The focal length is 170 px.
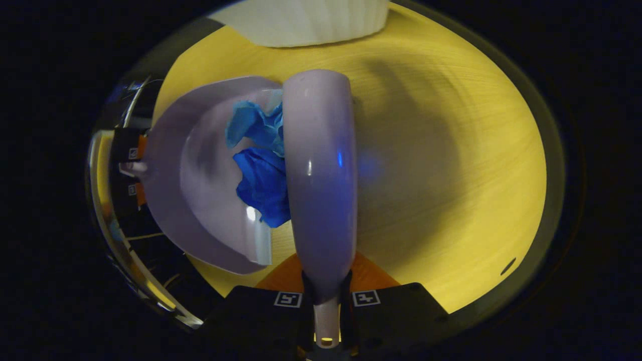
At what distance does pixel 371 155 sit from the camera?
0.137 meters

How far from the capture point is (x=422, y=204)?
13.4 centimetres

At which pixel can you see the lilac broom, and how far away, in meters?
[321, 171], 0.080 meters

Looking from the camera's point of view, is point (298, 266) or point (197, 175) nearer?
point (298, 266)

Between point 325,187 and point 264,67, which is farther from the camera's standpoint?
point 264,67

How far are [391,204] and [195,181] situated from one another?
26.0 cm

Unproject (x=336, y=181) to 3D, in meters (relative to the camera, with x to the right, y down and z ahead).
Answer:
(0.007, -0.002, 0.082)

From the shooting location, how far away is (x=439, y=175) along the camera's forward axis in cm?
12.7

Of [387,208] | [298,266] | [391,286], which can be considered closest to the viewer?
[391,286]

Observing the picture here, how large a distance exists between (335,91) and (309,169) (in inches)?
2.07

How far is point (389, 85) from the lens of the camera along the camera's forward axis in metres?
0.123

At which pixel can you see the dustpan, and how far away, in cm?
[195, 186], 18.9 cm

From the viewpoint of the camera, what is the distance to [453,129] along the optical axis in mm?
117

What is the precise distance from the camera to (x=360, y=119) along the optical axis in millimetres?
135

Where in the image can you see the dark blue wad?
(264, 186)

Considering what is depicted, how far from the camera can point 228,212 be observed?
0.591 feet

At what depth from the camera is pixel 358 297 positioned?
0.062 metres

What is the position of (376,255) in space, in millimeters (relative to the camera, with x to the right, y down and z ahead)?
(58, 86, 149)

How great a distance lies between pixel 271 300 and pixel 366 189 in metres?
0.123

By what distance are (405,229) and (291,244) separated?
12.3 centimetres
